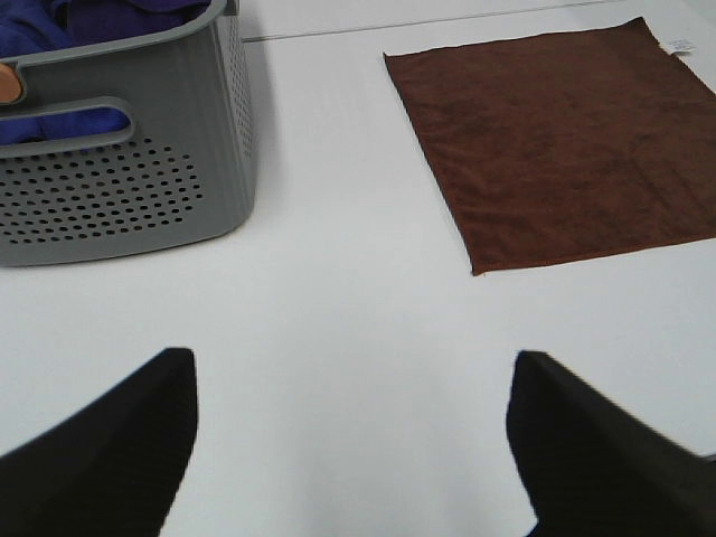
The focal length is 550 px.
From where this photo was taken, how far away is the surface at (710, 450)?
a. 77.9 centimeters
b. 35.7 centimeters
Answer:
b. 35.7 centimeters
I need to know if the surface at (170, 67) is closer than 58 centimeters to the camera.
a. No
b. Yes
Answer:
b. Yes
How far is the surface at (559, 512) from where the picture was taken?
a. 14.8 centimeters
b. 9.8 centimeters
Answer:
b. 9.8 centimeters
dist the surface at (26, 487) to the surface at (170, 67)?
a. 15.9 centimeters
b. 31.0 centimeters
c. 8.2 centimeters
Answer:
b. 31.0 centimeters
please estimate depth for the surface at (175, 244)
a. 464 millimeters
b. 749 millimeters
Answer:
a. 464 millimeters
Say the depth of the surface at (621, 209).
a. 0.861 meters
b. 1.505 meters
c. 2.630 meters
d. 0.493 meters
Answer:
d. 0.493 meters
